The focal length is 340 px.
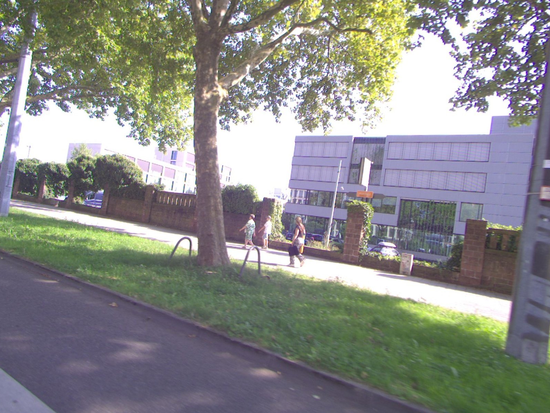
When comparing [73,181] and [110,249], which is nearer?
[110,249]

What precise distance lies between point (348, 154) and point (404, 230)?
1382 centimetres

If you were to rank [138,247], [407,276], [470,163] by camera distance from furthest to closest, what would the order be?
[470,163], [407,276], [138,247]

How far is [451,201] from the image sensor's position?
44.3 m

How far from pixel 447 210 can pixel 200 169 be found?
43673 millimetres

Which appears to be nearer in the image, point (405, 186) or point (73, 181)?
point (73, 181)

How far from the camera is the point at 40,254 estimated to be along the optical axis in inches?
259

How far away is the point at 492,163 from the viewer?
1674 inches

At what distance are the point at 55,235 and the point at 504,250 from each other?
15.3m

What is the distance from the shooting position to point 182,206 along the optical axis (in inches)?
829

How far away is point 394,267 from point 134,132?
58.8ft

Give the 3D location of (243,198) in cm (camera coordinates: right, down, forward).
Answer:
(-173, -41, 1875)

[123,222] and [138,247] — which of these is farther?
[123,222]

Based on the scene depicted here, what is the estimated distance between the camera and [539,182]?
16.5 ft

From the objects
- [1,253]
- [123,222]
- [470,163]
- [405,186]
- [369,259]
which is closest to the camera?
[1,253]

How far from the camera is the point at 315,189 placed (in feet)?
178

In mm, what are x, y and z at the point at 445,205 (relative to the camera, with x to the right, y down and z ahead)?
(22282, -136, 44561)

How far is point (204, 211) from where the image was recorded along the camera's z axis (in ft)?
26.1

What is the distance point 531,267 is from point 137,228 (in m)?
17.3

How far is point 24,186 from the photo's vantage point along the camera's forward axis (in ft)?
105

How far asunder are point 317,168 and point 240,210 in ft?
122

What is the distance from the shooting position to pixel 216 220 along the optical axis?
26.3 feet

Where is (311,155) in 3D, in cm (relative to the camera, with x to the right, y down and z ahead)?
(586, -793, 5532)
